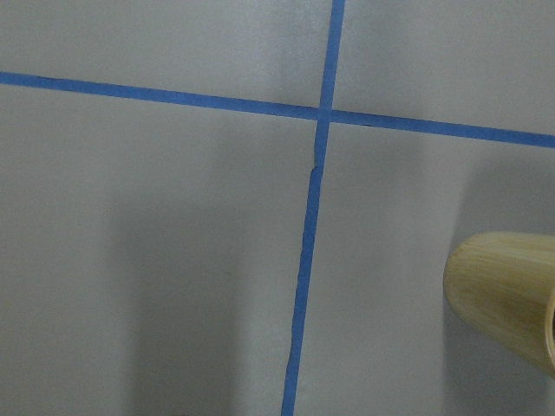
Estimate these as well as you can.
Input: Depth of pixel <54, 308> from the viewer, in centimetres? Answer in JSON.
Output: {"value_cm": 32.9}
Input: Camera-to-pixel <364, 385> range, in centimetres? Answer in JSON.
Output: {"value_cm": 32.5}
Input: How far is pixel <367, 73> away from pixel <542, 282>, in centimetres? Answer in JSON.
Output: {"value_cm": 20.2}
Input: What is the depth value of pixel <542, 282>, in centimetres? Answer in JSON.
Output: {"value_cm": 20.5}
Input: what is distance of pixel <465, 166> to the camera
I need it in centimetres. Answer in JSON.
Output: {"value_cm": 32.5}
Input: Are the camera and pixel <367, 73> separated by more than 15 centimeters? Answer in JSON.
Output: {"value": true}
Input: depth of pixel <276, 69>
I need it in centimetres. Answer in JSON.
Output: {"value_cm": 32.8}
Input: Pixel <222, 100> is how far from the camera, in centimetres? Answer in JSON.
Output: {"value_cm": 32.8}
